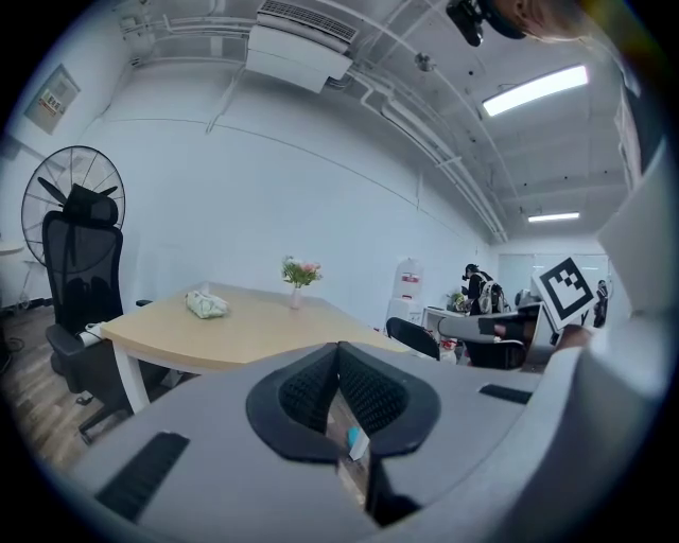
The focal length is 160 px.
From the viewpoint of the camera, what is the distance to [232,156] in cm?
104.5

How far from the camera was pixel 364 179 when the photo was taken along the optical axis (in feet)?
5.389

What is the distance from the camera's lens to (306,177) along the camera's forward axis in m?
1.349

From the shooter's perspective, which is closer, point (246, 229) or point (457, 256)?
point (246, 229)

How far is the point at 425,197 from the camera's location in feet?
7.104

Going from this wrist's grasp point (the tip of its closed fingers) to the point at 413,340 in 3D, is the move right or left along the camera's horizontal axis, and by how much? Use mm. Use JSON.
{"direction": "right", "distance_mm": 472}

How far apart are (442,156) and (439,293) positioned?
2078mm

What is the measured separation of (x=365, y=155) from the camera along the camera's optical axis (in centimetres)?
165.0

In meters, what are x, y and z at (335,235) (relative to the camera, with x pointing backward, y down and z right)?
(-1.501, -0.303, -0.025)

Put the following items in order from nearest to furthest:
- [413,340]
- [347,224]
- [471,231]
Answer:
[413,340]
[347,224]
[471,231]

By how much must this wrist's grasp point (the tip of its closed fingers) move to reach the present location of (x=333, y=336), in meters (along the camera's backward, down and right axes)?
(-0.491, 0.219, -0.027)

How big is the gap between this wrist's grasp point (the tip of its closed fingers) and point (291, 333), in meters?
0.508

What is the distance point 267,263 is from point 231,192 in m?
0.655

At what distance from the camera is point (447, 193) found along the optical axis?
2497 millimetres

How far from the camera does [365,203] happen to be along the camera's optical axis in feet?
5.412

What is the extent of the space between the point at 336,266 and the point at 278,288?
56.9cm

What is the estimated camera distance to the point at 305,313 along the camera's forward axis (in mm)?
854

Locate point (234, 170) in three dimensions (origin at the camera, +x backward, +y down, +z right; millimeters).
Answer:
(-1067, -808, -854)

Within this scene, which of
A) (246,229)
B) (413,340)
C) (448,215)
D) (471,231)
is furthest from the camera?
(471,231)

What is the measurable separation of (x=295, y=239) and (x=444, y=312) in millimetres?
2038

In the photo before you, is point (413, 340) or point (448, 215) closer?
point (413, 340)

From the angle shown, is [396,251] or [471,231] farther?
[471,231]

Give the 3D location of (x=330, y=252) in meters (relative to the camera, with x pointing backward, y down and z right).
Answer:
(-1.480, -0.138, -0.074)

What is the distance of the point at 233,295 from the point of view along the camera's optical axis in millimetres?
860

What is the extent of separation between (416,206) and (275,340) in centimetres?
233.6

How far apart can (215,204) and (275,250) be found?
0.614 meters

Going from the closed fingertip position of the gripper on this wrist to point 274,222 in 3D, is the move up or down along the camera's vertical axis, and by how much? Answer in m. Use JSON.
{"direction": "up", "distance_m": 0.430}
